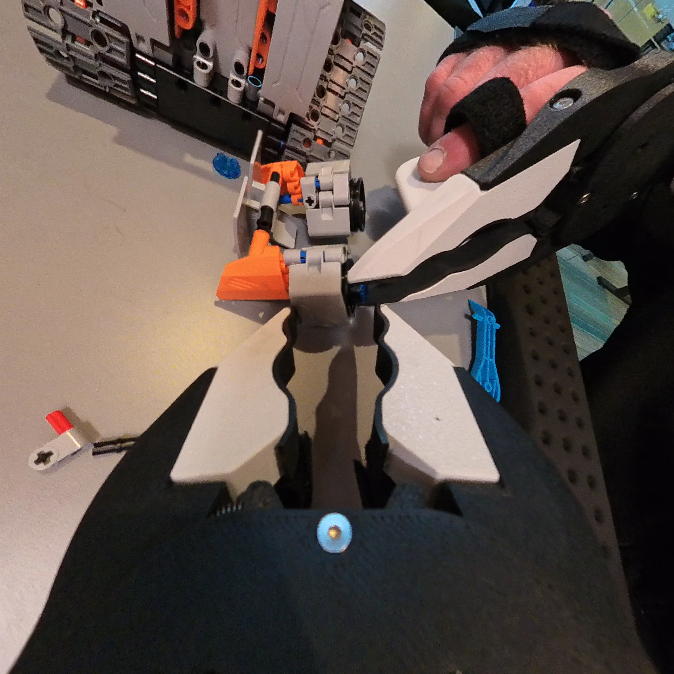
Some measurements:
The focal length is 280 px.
Prompt: what depth is the translucent blue round stud located at (x=226, y=166) at
Response: Around 6.9 inches.

Prompt: How far does the spot at (x=574, y=193) lie from the point of view of this shot?
Response: Around 5.1 inches.

Prompt: Is the spot at (x=293, y=174) less than 8 inches from the camera? Answer yes or no.
Response: Yes.

Prompt: which one closer to camera, the pale tabletop located at (x=91, y=273) or the spot at (x=628, y=240)?
Response: The pale tabletop located at (x=91, y=273).

